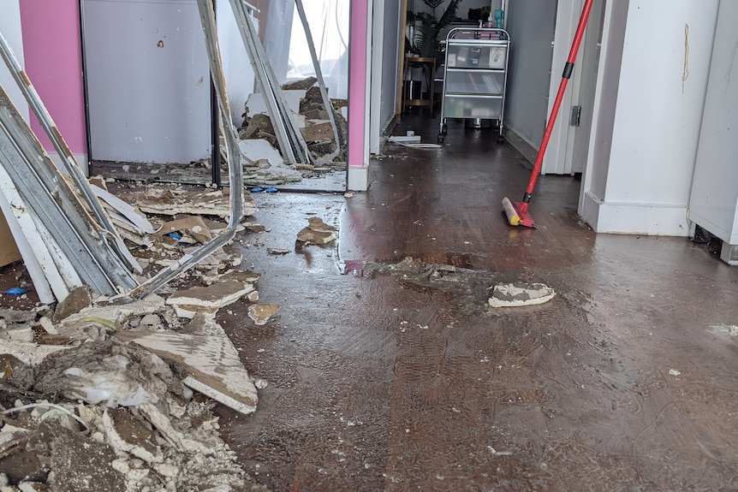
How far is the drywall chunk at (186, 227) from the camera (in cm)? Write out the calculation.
Opposite edges: (160, 228), (212, 236)
Physical size ≈ 22.7 cm
Size in pixels = √((212 − 160)² + (236 − 228)²) = 53 px
Focal length ≈ 640 px
Distance = focal length × physical size ÷ size in pixels = 640 × 22.7 ÷ 53 = 274.1 cm
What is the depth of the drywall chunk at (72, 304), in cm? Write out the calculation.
Opposite edges: (52, 315), (91, 292)
Physical size ≈ 12.8 cm
Size in pixels = √((91 − 52)² + (315 − 292)²) = 45 px
Distance = focal length × physical size ÷ size in pixels = 640 × 12.8 ÷ 45 = 182.0 cm
